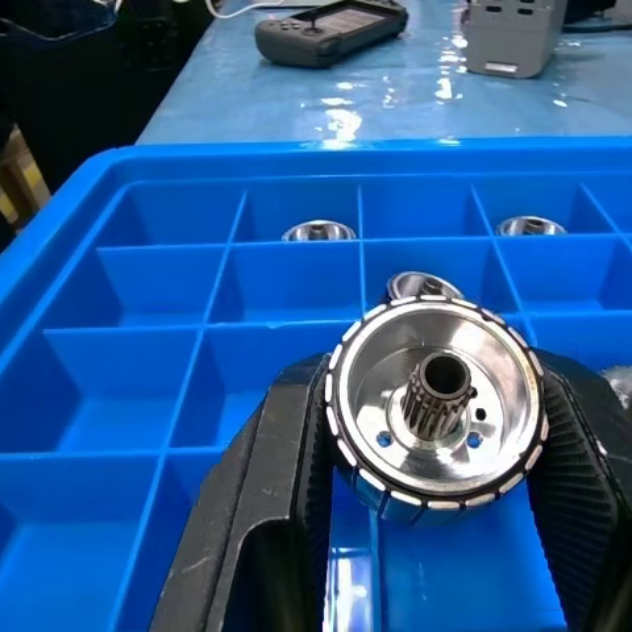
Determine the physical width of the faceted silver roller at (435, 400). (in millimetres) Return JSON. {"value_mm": 33}
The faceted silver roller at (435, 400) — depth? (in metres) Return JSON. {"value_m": 0.077}
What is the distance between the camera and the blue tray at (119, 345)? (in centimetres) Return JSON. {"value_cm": 16.3}
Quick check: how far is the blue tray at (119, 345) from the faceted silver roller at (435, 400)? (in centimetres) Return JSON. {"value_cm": 12.3}
